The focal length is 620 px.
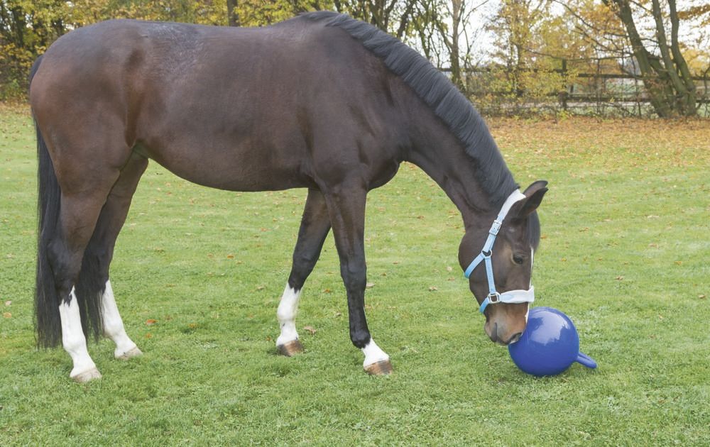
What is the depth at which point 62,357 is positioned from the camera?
4340mm

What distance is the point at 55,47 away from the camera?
3.96 m

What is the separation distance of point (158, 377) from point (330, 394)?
117cm

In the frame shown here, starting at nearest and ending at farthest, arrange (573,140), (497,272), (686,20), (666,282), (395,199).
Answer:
1. (497,272)
2. (666,282)
3. (395,199)
4. (573,140)
5. (686,20)

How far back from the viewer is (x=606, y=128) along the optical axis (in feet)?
66.3

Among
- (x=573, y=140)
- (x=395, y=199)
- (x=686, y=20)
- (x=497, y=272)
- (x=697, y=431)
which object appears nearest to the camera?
(x=697, y=431)

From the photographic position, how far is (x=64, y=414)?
345cm

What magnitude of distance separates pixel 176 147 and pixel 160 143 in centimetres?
10

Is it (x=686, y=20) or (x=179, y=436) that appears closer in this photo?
(x=179, y=436)

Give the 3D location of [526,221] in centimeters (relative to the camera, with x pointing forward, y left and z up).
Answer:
(371, -103, 1)

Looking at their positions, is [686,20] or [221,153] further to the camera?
[686,20]

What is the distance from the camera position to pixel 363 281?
4.04m

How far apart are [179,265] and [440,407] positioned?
4.62 m

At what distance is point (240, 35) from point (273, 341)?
2.26m

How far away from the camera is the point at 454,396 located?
3.61 m

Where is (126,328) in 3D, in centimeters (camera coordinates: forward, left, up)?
(507, 188, -86)

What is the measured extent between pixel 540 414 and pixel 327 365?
1492 mm

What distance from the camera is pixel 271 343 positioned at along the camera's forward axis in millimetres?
4711

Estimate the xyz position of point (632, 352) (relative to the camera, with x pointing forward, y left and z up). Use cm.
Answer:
(418, -187, -87)

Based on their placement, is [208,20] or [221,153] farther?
[208,20]

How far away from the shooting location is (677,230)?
8.72 m

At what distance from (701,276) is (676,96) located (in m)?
18.8

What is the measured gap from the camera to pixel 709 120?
21281 mm
